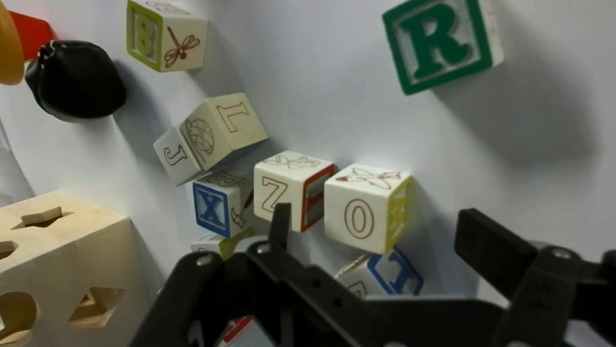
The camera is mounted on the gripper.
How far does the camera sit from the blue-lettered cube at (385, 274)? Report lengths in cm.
16.8
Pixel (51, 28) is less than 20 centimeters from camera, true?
Nope.
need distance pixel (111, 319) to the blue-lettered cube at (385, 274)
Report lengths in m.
0.293
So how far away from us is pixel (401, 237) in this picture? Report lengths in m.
0.185
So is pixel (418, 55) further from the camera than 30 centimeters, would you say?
Nope.
